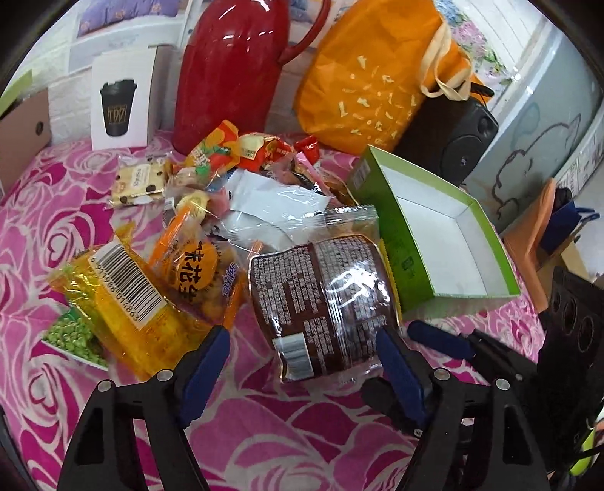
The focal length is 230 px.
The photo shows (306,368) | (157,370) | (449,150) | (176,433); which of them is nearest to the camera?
(176,433)

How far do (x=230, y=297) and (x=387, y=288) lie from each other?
10.6 cm

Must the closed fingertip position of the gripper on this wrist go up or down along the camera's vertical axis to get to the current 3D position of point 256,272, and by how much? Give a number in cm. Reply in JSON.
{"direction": "up", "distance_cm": 3.0}

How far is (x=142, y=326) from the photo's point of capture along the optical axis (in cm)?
10.0

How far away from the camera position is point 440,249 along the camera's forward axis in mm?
325

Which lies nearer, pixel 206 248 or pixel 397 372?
pixel 397 372

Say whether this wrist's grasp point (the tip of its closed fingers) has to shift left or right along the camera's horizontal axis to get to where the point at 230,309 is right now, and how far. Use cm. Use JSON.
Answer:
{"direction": "left", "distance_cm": 5.2}

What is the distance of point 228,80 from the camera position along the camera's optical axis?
19.5cm

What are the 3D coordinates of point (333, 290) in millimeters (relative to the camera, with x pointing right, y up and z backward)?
(17, -15, -134)

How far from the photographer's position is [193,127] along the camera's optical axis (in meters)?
0.231

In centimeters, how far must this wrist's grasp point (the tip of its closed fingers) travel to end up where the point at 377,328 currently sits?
4.6

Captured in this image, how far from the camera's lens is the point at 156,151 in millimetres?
231

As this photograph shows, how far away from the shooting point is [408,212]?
340 millimetres

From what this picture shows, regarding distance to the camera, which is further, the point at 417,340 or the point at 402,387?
the point at 417,340

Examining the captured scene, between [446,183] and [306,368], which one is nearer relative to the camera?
[306,368]

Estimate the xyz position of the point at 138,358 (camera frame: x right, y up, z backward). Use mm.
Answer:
(-92, -52, -98)

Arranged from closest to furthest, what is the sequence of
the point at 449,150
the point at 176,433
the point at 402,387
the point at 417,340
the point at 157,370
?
the point at 176,433 → the point at 402,387 → the point at 157,370 → the point at 417,340 → the point at 449,150

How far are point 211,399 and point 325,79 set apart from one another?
1.155 ft

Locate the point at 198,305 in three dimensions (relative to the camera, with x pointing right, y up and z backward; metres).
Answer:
(-0.069, -0.027, -0.142)

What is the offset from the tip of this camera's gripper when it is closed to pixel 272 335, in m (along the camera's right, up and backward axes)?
(-0.018, -0.006, 0.000)

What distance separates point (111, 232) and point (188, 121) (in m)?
0.170

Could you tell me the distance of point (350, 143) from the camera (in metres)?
0.341

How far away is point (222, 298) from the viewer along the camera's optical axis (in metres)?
0.152

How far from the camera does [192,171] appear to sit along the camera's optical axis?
0.606 feet

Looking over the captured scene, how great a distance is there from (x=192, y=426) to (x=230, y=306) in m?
0.091

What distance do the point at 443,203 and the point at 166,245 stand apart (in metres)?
0.433

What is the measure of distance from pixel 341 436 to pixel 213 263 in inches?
6.10
